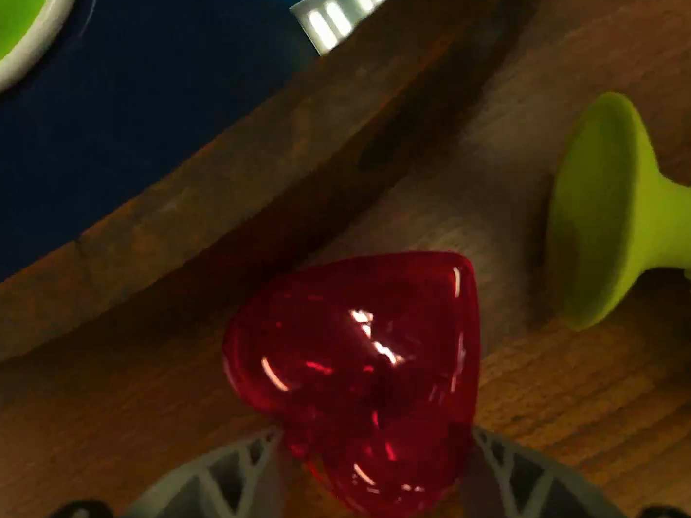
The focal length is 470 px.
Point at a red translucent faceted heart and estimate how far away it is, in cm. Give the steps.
Location: (358, 353)
Endpoints: (344, 260), (366, 515)
Size in the image = √((366 - 344)² + (515 - 260)²) = 256 px
Actual size ≈ 6.3 cm
Depth = focal length · actual size / size in the image = 470 · 6.3 / 256 = 11.6 cm
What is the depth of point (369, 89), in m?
0.079
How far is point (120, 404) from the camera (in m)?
0.133
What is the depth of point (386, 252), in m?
0.129
